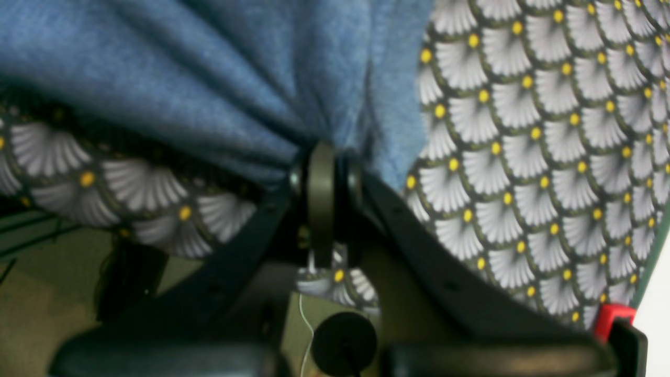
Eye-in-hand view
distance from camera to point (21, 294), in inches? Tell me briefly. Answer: From where the picture was taken, point (21, 294) is about 29.3 inches away.
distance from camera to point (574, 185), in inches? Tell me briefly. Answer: From where the picture was taken, point (574, 185) is about 6.7 inches away.
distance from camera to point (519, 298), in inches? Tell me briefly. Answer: From where the picture was taken, point (519, 298) is about 6.8 inches away.
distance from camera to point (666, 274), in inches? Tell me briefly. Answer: From where the picture was taken, point (666, 274) is about 7.7 inches away.
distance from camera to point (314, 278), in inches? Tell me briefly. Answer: From where the picture was taken, point (314, 278) is about 5.7 inches away.
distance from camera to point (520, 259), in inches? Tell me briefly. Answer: From where the picture was taken, point (520, 259) is about 6.7 inches away.
